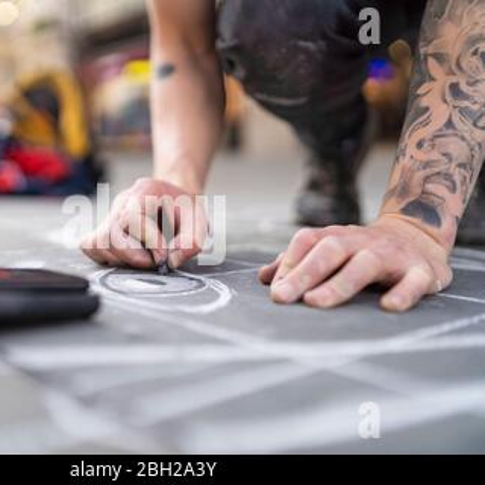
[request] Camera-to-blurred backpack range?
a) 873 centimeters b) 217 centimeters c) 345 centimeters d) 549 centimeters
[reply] c)
